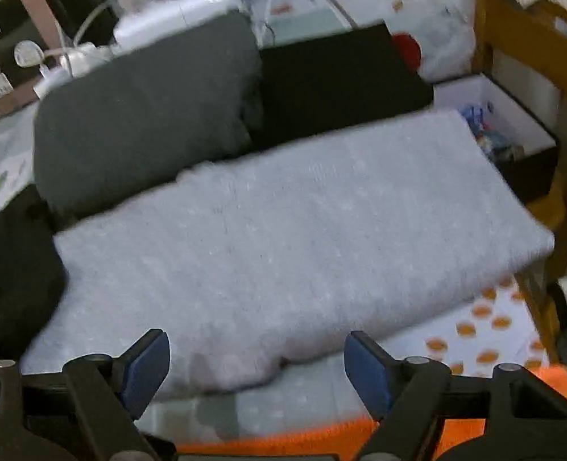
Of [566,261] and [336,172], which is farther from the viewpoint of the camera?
[566,261]

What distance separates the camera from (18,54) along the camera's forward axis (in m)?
0.50

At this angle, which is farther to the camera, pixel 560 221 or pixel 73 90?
pixel 560 221

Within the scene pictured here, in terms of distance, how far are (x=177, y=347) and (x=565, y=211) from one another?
67.3cm

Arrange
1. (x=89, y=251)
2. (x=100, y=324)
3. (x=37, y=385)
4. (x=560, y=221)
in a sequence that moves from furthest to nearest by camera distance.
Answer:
1. (x=560, y=221)
2. (x=89, y=251)
3. (x=100, y=324)
4. (x=37, y=385)

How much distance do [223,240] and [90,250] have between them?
8.7 centimetres

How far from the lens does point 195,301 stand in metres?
0.20

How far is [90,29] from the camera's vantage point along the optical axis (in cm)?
57.9

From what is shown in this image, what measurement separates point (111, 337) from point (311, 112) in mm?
182

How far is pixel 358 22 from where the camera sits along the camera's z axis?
72.1 cm

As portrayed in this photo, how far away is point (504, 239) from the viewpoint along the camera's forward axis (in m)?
0.18

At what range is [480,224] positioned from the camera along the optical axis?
18.8cm

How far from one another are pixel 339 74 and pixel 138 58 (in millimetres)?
142

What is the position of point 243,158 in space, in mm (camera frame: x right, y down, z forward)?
(-23, -42, 243)

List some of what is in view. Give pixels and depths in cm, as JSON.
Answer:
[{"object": "wooden chair", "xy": [553, 42], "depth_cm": 55.0}, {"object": "folded dark grey garment", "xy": [149, 111], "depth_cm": 23.5}]

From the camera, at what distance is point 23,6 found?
44.7 cm

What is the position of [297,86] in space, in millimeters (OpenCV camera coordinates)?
(10, -98, 279)

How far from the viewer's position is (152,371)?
11.0cm
